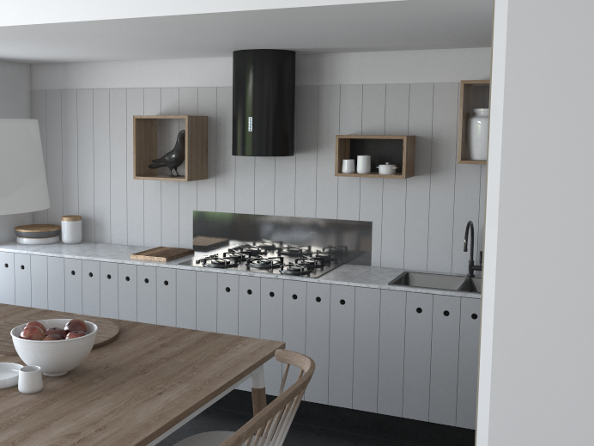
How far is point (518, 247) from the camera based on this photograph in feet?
3.79

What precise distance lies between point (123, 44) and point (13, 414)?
269cm

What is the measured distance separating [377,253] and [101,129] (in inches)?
91.8

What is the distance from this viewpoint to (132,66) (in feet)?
18.3

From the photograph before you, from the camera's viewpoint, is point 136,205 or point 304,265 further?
point 136,205

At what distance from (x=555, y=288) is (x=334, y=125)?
3995mm

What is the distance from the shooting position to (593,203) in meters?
1.11

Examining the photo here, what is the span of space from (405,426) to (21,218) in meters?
3.41

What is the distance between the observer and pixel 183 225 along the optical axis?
5570 millimetres

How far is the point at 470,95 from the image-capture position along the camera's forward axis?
4723mm

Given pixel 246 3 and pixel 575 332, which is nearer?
pixel 575 332

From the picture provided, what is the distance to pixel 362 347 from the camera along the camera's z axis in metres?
4.57

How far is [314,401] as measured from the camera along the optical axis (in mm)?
4717

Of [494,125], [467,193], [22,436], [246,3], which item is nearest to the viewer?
[494,125]

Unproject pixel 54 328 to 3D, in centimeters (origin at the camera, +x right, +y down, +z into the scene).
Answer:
(-90, 39, 278)

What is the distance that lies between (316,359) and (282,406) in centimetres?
223

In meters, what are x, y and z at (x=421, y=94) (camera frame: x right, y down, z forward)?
(0.78, -0.81, 4.84)

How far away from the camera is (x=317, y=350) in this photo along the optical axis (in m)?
4.67

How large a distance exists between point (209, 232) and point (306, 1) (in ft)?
8.84

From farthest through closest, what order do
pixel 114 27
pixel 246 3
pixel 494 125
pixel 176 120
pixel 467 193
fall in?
pixel 176 120 > pixel 467 193 > pixel 114 27 > pixel 246 3 > pixel 494 125

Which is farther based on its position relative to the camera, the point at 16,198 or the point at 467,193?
the point at 467,193

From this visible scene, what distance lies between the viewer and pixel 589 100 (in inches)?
43.3

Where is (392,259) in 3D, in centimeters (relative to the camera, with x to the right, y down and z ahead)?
(62, 23, 503)
